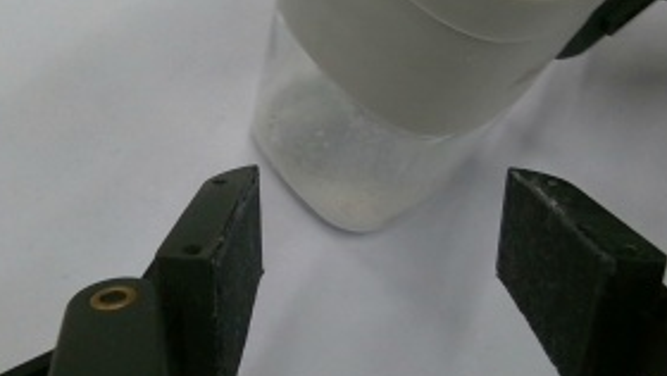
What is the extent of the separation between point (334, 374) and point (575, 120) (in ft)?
0.580

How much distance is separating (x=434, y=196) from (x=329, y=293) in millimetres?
63

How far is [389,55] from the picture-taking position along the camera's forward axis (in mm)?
131

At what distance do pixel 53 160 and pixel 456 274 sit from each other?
15.2 centimetres

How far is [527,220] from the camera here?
0.096 m

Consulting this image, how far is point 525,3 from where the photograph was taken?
0.377 feet

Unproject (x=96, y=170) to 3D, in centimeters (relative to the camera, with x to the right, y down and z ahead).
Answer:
(-8.4, -0.6, 18.2)

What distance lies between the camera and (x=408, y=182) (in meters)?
0.192

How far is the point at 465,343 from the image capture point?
185 mm

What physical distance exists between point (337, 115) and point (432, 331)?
0.085m

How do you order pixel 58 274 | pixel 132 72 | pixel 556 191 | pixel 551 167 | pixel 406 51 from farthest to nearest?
pixel 551 167, pixel 132 72, pixel 58 274, pixel 406 51, pixel 556 191

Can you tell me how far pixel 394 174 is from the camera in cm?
18.4

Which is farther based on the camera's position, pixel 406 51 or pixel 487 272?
pixel 487 272

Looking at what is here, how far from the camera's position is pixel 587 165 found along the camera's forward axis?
0.244 metres

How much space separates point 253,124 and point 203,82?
0.030 metres

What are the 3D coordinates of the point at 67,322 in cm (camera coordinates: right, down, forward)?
(-3.5, 1.8, 6.7)

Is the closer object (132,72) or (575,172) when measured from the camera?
(132,72)

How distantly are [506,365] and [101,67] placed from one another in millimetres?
191

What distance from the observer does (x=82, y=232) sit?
170 millimetres

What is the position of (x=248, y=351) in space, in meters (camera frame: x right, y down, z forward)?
(-0.027, 0.053, 0.165)

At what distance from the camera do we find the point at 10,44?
199 millimetres

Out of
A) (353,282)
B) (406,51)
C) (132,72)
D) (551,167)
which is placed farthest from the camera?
(551,167)

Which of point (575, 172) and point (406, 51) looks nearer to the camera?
point (406, 51)
